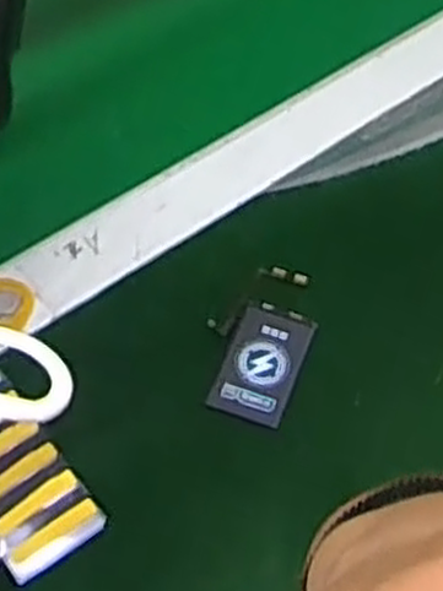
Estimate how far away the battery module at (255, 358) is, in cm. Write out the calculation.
Edge pixels: (281, 309), (239, 417)
Real span ≈ 5.9 cm
Span in the image = √((281 − 239)² + (417 − 309)²) = 116 px
Focal length ≈ 950 px
Depth = focal length × real span / span in the image = 950 × 5.9 / 116 = 48.3 cm
